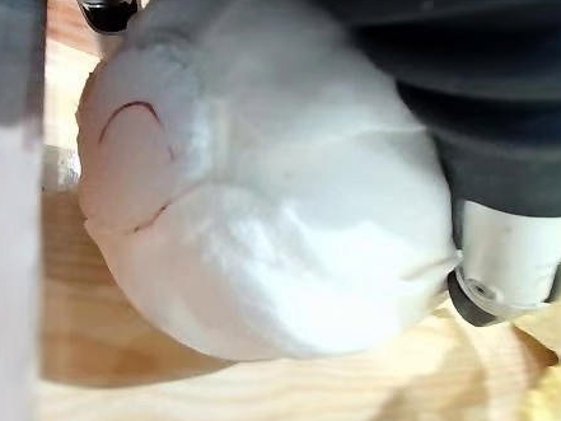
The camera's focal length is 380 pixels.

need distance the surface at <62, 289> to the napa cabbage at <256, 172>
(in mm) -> 78
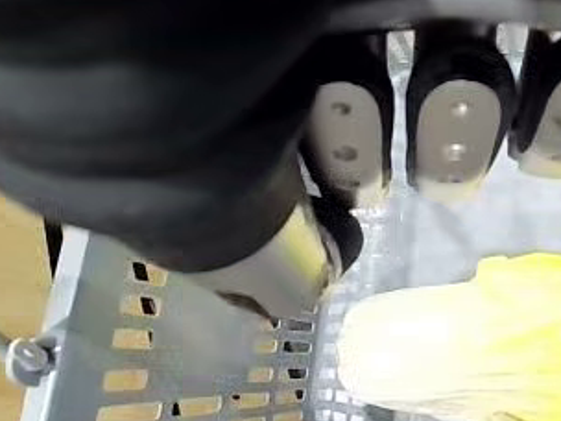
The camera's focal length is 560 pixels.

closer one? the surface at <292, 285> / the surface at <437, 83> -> surface at <437, 83>
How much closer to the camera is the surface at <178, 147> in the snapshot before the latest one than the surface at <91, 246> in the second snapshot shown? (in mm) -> 138
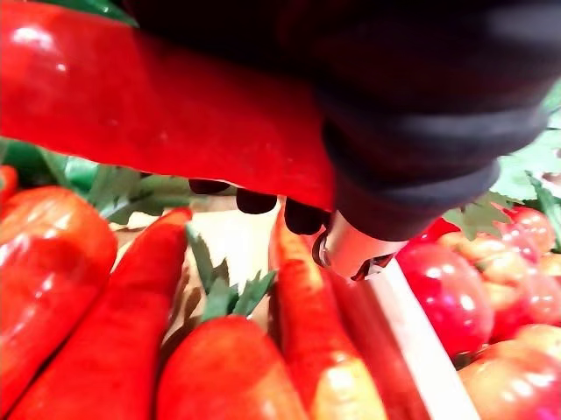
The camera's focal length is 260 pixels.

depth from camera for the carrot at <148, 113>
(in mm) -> 70
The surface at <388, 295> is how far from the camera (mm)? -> 134
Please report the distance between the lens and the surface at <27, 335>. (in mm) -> 83
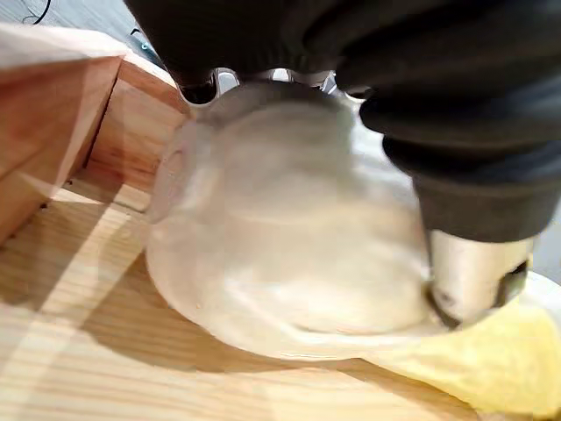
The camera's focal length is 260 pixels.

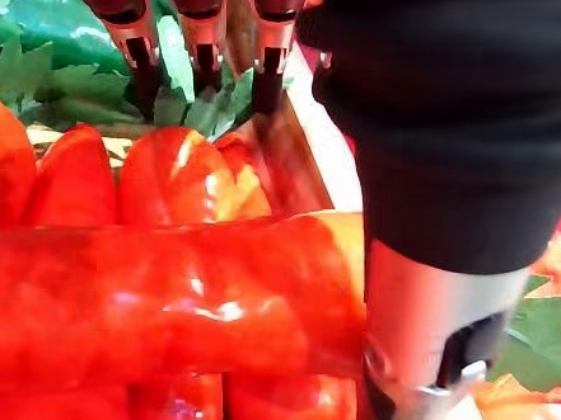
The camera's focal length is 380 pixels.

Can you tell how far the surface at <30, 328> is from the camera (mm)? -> 68
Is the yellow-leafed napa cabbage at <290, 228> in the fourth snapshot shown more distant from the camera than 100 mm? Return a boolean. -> False
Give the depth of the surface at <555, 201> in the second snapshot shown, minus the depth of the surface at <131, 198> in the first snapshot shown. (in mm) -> 221
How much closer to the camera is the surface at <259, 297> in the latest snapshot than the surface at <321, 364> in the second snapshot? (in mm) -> 266
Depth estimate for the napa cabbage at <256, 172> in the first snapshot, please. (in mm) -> 68
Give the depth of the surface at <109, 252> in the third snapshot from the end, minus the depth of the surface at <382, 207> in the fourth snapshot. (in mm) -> 46
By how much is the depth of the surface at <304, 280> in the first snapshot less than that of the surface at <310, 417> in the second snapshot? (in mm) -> 268
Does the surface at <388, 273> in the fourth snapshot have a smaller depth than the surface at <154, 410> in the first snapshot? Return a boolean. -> True
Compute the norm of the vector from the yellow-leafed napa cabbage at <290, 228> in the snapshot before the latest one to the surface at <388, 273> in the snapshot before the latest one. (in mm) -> 29
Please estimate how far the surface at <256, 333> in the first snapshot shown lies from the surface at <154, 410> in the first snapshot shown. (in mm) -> 59
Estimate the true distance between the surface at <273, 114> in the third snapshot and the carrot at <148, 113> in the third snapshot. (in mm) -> 33
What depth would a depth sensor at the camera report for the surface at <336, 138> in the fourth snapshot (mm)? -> 68
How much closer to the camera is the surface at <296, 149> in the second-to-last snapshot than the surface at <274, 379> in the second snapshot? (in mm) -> 245
